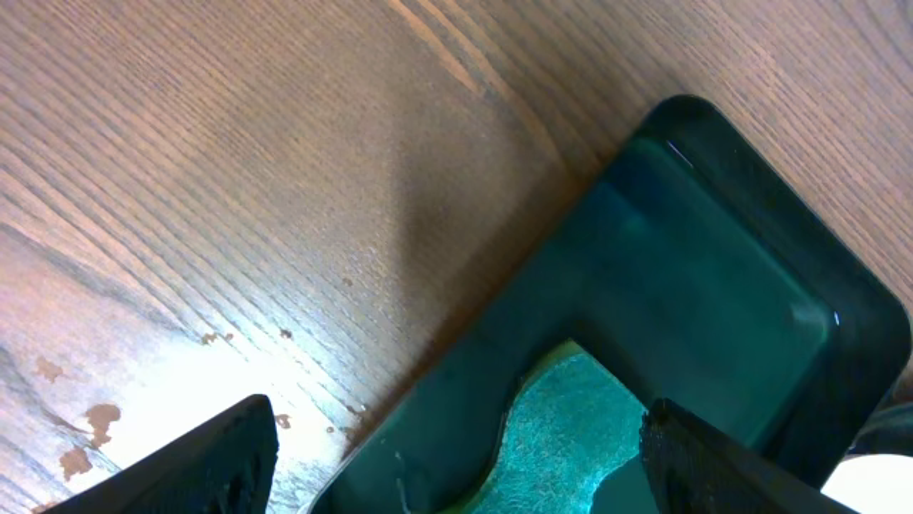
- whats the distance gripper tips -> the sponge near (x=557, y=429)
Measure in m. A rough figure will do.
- Around 0.14 meters.
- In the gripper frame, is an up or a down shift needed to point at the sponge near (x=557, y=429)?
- Down.
